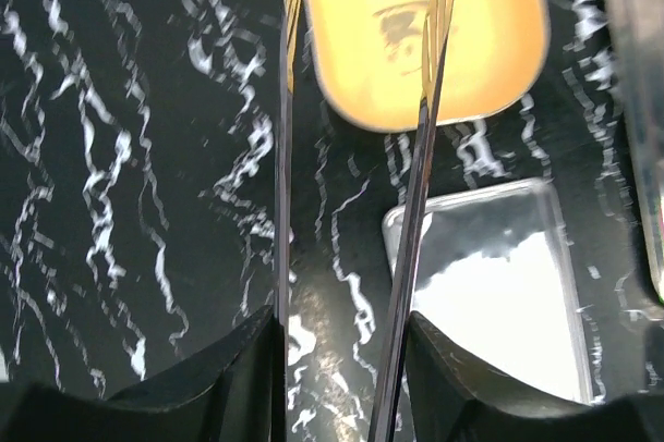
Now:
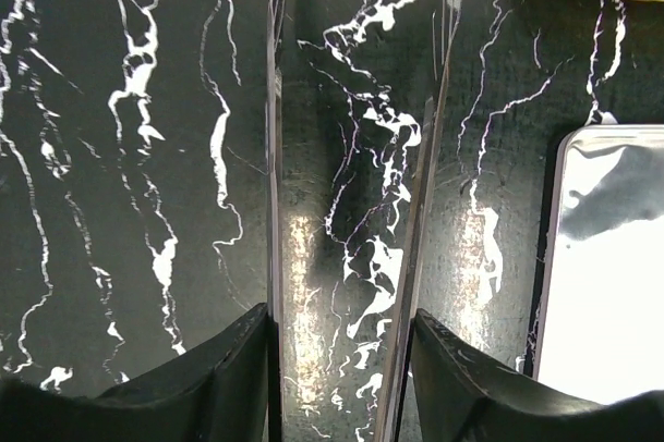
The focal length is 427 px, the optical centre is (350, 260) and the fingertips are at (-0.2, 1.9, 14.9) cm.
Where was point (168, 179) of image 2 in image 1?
[132, 299]
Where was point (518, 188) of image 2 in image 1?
[366, 256]
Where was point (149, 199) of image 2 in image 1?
[121, 317]
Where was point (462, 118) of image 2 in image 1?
[315, 219]
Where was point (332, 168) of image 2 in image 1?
[238, 271]
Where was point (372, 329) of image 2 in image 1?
[292, 377]
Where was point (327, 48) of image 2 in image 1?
[217, 196]
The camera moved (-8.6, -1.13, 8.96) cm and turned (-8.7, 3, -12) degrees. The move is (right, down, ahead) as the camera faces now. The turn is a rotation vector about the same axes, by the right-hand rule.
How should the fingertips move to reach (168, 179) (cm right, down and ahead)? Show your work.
Same point in image 1: (132, 299)
Lens distortion: small
With the camera's turn undone = (132, 299) rotated by (8.7, -3, 12) degrees = (105, 184)
Disparity in x = 105 − 168 = -63 px
Pixels from centre = 105 − 350 = -245 px
Depth = (focal length × move right − pixels from centre × move ahead) ÷ disparity = (427 × (-8.6) − (-245) × 8.96) ÷ (-63) = (-3672.2 − (-2195.2)) ÷ (-63) = -1477 ÷ (-63) = 23.4 cm
Right of the camera = (x − centre x) × depth ÷ focal length = (168 − 350) × 23.4 ÷ 427 = -10.0 cm
Down from the camera = (y − centre y) × depth ÷ focal length = (179 − 260) × 23.4 ÷ 427 = -4.4 cm
Offset = (right, down, depth) − fingertips = (-10.0, -4.4, 23.4) − (-0.2, 1.9, 14.9) = (-9.8, -6.3, 8.5) cm
Is that point where the fingertips would close? no
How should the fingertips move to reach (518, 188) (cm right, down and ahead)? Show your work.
Same point in image 1: (366, 256)
Lens distortion: small
With the camera's turn undone = (366, 256) rotated by (8.7, -3, 12) degrees = (351, 192)
Disparity in x = 351 − 518 = -167 px
Pixels from centre = 351 − 350 = 1 px
Depth = (focal length × move right − pixels from centre × move ahead) ÷ disparity = (427 × (-8.6) − 1 × 8.96) ÷ (-167) = (-3672.2 − 8.96) ÷ (-167) = -3681.16 ÷ (-167) = 22.0 cm
Right of the camera = (x − centre x) × depth ÷ focal length = (518 − 350) × 22.0 ÷ 427 = 8.7 cm
Down from the camera = (y − centre y) × depth ÷ focal length = (188 − 260) × 22.0 ÷ 427 = -3.7 cm
Offset = (right, down, depth) − fingertips = (8.7, -3.7, 22.0) − (-0.2, 1.9, 14.9) = (8.9, -5.6, 7.1) cm
Is that point where the fingertips would close? no
